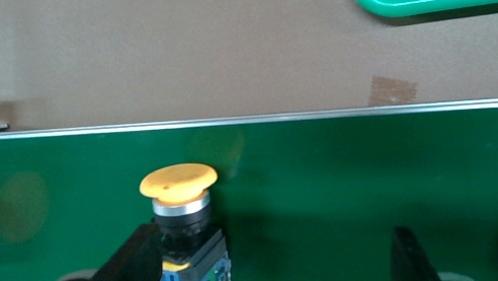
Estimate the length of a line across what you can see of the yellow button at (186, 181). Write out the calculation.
True span ≈ 3.8 cm
Opposite edges: (141, 191), (216, 176)
Span in the image = √((216 − 141)² + (191 − 176)²) = 76 px
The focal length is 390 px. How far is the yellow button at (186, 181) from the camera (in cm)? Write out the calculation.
Distance = focal length × true span / span in the image = 390 × 3.8 / 76 = 19.5 cm
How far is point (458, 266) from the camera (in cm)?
18.6
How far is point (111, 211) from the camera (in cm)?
24.6
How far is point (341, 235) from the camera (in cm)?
20.2
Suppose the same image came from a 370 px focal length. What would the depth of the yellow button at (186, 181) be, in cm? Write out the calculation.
Distance = focal length × true span / span in the image = 370 × 3.8 / 76 = 18.5 cm
